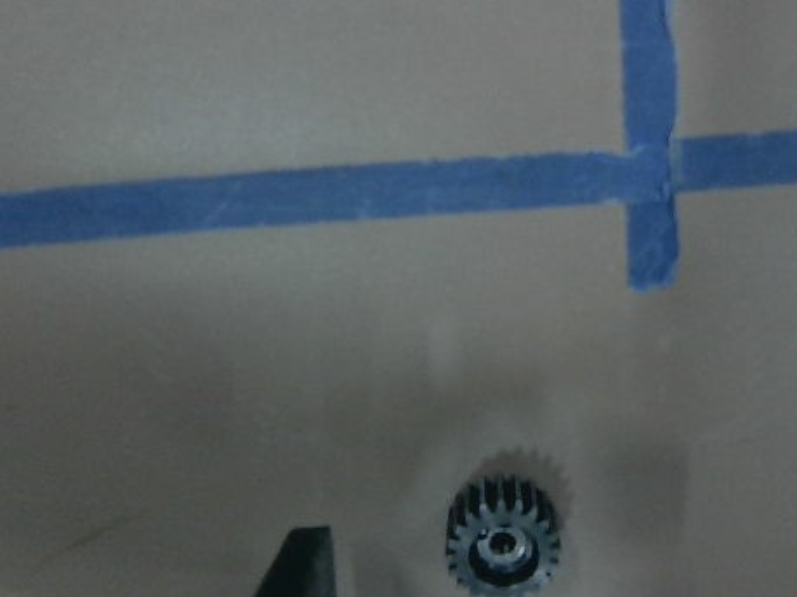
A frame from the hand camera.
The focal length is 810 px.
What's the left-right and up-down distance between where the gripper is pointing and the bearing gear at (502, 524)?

Left 13 millimetres, then up 6 millimetres

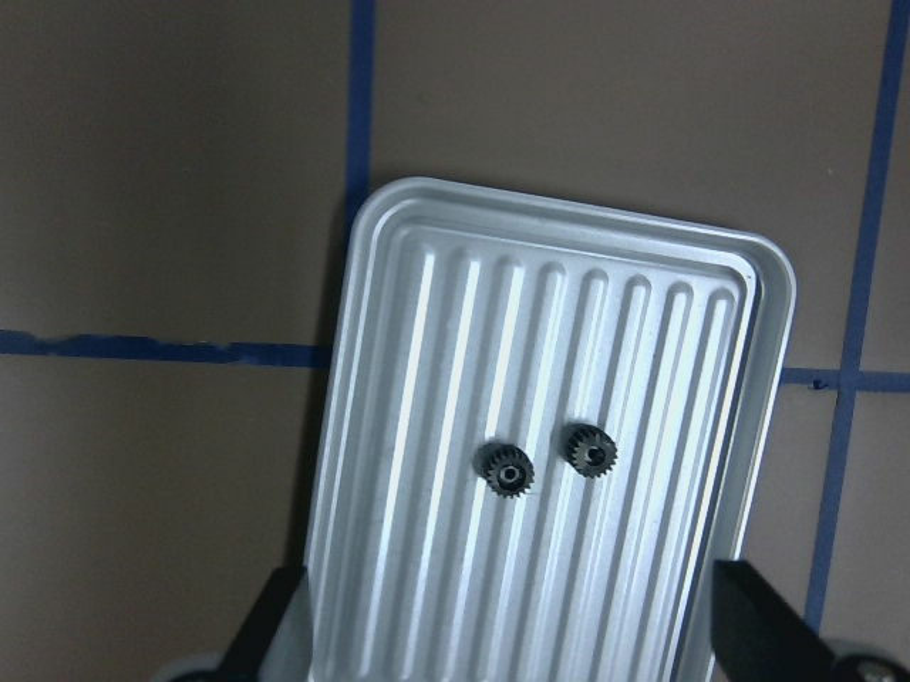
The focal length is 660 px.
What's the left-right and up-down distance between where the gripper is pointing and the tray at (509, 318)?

Right 11 millimetres, then up 52 millimetres

